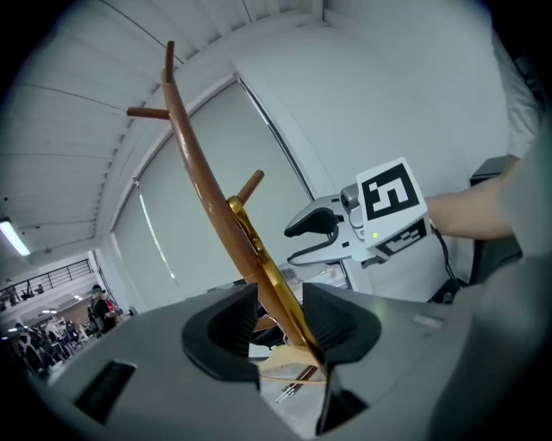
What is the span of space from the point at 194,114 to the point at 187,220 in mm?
1042

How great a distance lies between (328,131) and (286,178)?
0.392 meters

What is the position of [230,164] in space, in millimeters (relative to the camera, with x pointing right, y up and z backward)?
(-359, 421, -924)

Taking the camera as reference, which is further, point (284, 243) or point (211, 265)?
point (211, 265)

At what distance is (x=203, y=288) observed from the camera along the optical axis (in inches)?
45.76

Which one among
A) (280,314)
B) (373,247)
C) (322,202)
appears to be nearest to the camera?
(373,247)

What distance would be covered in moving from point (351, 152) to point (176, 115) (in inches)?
29.76

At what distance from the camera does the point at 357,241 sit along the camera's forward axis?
138 millimetres

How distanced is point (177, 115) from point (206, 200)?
160mm

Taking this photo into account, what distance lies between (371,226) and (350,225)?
4.5cm

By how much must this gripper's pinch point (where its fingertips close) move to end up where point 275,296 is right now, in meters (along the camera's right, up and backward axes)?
(-0.010, -0.049, -0.046)

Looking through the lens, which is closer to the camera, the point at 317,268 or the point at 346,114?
the point at 346,114

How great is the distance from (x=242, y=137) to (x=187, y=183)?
64.6 centimetres

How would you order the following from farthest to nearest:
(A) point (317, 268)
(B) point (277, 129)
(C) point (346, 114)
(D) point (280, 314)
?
(A) point (317, 268)
(B) point (277, 129)
(C) point (346, 114)
(D) point (280, 314)

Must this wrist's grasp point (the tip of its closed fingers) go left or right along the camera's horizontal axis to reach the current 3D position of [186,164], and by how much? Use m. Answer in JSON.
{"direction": "left", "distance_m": 0.134}

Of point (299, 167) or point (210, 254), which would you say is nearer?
point (299, 167)

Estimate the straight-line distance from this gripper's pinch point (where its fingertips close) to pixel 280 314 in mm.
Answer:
90

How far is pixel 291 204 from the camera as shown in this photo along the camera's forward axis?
0.880 metres

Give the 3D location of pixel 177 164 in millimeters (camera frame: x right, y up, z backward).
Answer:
(-978, 544, -1028)

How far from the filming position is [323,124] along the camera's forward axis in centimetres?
60.5

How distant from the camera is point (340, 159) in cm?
62.2

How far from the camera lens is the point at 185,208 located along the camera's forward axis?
1.065 metres

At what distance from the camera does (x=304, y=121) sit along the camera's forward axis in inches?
24.39

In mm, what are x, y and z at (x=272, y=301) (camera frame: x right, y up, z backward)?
(-6, -109, -156)

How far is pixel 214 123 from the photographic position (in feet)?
2.960

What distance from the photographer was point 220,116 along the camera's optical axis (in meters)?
0.884

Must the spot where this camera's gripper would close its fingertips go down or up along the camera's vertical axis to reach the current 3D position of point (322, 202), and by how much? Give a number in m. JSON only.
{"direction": "up", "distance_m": 0.079}
